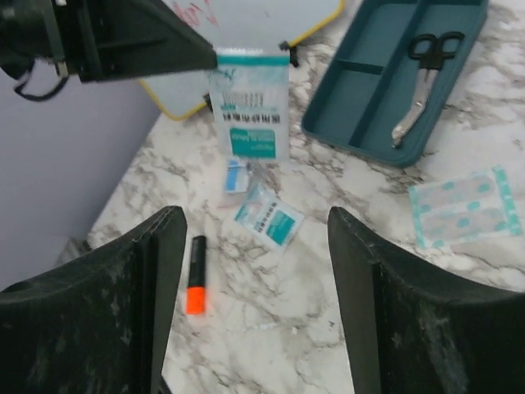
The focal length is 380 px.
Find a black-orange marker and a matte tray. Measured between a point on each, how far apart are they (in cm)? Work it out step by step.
Black-orange marker: at (195, 307), depth ≈ 49.3 cm
Matte tray: at (361, 98), depth ≈ 46.8 cm
Difference across the image ≈ 34.2 cm
Depth difference = 49.3 − 46.8 = 2.5 cm
Total distance = √(difference across the image² + depth difference²) = √(34.2² + 2.5²) = 34.3 cm
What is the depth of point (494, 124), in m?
0.36
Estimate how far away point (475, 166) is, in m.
0.36
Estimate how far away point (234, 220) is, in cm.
52.4
